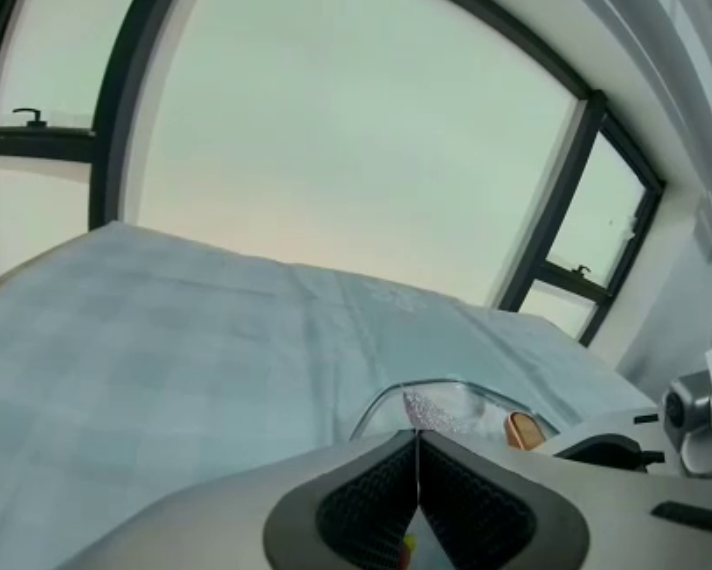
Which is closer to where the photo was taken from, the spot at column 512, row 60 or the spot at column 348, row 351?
spot at column 348, row 351
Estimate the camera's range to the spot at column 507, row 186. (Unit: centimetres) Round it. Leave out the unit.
96
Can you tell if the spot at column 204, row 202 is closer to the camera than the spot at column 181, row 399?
no
